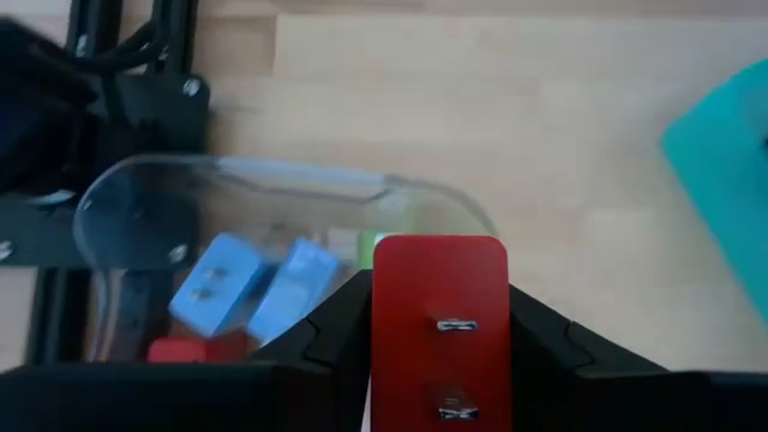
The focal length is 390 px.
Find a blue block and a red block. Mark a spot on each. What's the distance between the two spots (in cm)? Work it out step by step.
Blue block: at (214, 295), depth: about 19.7 cm
Red block: at (441, 372), depth: about 7.7 cm
Gap across the image: about 9.9 cm
Depth gap = 19.7 - 7.7 = 12.0 cm
Distance = sqrt(gap across the image^2 + depth gap^2) = sqrt(9.9^2 + 12.0^2) = 15.6 cm
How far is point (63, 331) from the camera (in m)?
0.238
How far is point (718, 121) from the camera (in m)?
0.214
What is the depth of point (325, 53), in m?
0.274
